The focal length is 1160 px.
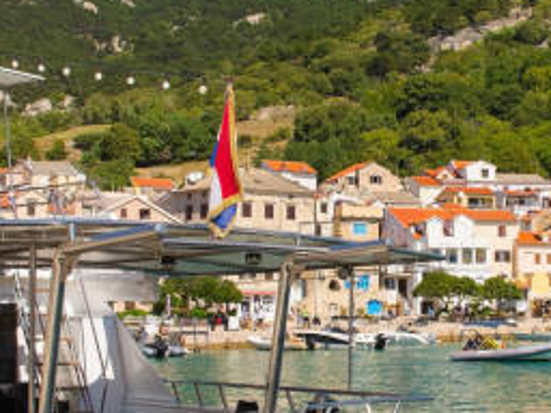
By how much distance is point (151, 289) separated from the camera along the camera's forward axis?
474 inches

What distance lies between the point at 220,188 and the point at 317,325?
6437 centimetres

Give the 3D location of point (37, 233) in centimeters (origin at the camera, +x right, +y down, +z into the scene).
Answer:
(-142, 16, 726)

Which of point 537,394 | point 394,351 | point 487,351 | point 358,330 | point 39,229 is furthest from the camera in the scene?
point 358,330

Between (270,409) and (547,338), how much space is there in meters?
59.8

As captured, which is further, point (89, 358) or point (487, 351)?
point (487, 351)

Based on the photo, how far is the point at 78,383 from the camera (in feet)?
36.5

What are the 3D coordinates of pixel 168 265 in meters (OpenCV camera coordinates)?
(-0.89, 0.50, 10.06)

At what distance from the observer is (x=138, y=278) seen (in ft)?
38.9

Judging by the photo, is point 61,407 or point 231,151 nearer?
point 231,151

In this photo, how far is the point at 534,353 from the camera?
2007 inches

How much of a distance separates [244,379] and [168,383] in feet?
99.4

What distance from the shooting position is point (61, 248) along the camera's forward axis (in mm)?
7170

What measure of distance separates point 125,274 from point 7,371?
1941 millimetres

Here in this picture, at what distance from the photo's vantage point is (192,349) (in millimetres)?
61942

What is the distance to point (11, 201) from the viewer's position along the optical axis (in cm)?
1181

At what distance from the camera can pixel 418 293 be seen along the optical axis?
7872 centimetres

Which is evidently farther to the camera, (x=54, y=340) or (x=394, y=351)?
(x=394, y=351)

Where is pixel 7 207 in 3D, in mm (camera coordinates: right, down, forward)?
(-2868, 15, 13016)

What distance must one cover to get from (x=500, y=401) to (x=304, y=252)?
84.5 ft

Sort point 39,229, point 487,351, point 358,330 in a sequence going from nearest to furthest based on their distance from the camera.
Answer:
point 39,229 < point 487,351 < point 358,330

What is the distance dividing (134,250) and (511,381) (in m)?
34.0

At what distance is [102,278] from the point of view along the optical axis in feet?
38.3
